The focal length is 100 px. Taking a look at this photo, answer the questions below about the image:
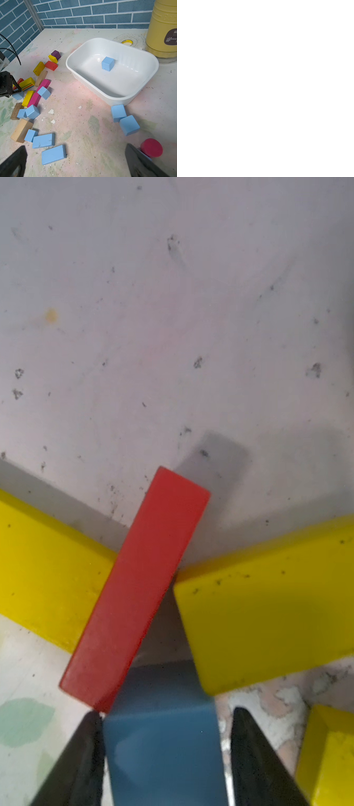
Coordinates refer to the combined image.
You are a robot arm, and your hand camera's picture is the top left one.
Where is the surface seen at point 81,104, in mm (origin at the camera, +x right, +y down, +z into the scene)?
(-23, 49, 316)

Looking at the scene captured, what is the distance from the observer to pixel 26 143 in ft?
0.902

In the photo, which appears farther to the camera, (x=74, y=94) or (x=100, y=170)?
(x=74, y=94)

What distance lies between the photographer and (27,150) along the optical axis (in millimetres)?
264

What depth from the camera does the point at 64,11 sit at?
0.578 meters

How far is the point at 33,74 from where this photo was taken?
1.486ft

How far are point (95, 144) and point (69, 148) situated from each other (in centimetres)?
7.0

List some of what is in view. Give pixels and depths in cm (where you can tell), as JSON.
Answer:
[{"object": "red disc", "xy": [151, 148], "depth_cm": 20.5}, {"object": "mat", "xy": [83, 122], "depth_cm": 28.4}, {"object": "tan block", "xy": [21, 130], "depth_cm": 27.1}, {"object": "white dish", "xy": [91, 79]}, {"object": "small cube", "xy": [30, 134], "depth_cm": 27.3}]

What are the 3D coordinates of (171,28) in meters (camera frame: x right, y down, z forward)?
(0.186, -0.128, 0.264)

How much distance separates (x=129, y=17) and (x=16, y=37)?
67.1cm

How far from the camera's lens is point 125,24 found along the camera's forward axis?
50.7 cm

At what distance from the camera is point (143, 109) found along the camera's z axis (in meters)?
0.279

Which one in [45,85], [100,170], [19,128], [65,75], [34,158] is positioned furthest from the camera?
[65,75]

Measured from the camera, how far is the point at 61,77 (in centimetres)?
40.3

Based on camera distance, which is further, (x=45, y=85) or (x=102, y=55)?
(x=102, y=55)

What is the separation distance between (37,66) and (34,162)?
348 millimetres

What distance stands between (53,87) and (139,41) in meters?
0.372

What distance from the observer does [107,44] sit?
0.369 metres
